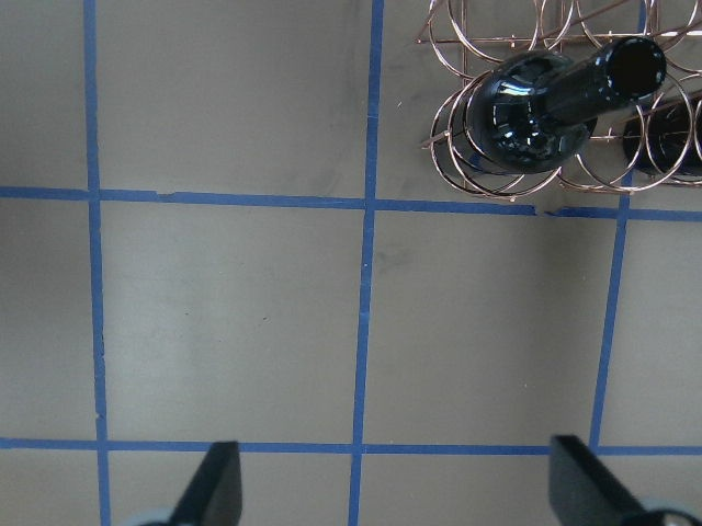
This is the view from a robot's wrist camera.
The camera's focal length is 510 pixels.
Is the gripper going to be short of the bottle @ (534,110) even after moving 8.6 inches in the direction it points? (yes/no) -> no
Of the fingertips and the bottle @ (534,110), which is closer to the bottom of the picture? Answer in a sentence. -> The fingertips are closer to the bottom edge than the bottle @ (534,110).
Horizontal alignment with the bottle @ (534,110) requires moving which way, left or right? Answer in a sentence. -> It's right for the bottle @ (534,110).
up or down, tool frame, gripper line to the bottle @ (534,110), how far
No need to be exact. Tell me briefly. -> Should be 5 inches up.
